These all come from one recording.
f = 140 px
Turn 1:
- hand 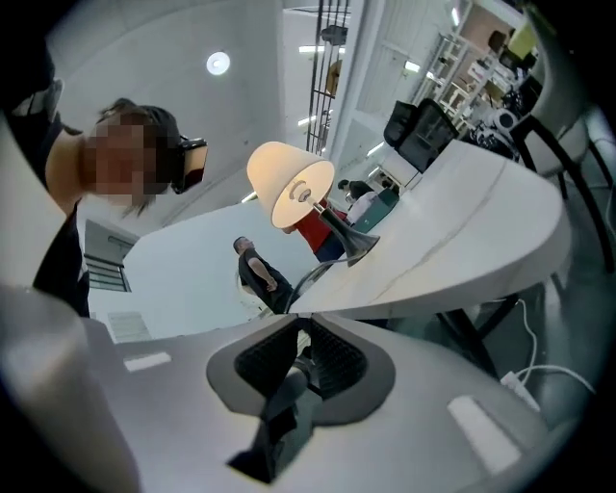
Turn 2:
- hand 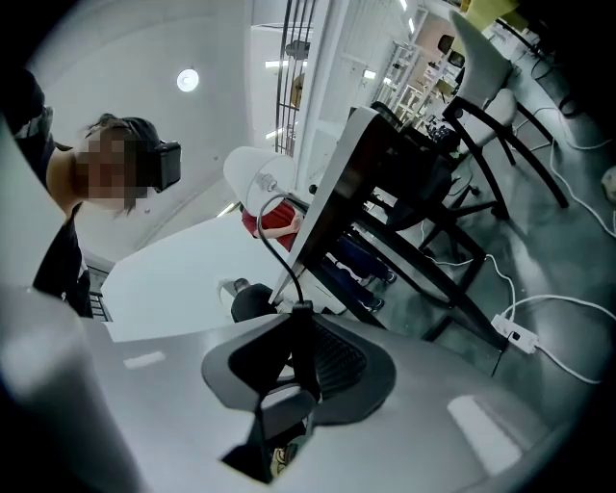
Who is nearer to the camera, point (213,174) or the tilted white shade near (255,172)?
The tilted white shade near (255,172)
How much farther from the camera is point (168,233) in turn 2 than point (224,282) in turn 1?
2.26 meters
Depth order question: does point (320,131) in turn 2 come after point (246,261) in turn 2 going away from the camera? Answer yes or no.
Yes
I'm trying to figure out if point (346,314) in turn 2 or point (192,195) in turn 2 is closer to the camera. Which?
Point (346,314) in turn 2
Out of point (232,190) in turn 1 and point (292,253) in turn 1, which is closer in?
Point (292,253) in turn 1
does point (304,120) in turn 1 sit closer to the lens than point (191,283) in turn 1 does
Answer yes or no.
No
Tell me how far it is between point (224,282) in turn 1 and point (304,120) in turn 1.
About 5.70 meters
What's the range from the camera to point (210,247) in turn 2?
About 2.24 meters
